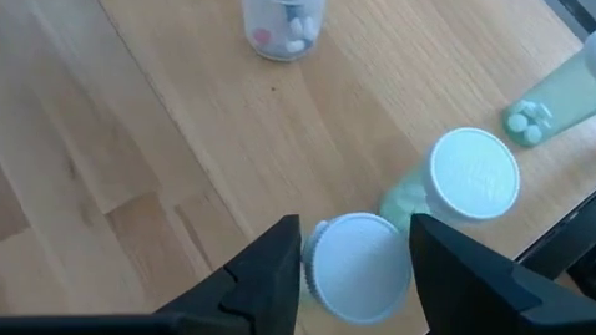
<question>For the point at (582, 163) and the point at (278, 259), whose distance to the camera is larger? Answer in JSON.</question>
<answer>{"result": "point at (582, 163)"}</answer>
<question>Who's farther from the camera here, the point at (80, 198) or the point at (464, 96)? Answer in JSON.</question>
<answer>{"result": "point at (80, 198)"}</answer>
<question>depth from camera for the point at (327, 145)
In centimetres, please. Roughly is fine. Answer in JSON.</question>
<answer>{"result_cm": 17}</answer>
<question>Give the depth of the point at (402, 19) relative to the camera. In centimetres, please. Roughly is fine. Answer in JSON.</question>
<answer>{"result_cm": 20}</answer>
